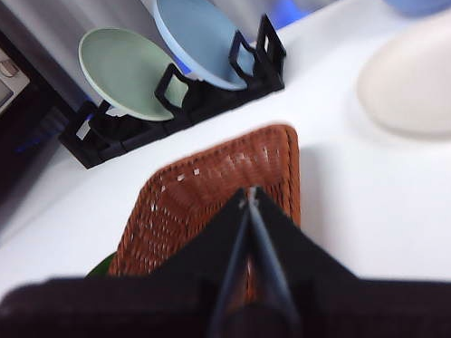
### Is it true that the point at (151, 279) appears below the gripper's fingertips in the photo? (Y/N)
Y

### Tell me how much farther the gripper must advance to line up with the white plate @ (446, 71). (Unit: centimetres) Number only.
34.1

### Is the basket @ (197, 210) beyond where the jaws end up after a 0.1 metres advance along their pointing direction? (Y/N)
Y

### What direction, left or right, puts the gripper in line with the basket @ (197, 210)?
left

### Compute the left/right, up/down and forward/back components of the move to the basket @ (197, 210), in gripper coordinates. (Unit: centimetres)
6.0 left / 19.7 down / 29.7 forward

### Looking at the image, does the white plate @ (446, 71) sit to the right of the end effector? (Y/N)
Y

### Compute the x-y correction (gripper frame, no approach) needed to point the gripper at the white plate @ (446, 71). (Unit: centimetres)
21.8 right / 4.3 down

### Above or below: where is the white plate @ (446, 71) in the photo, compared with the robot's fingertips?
above

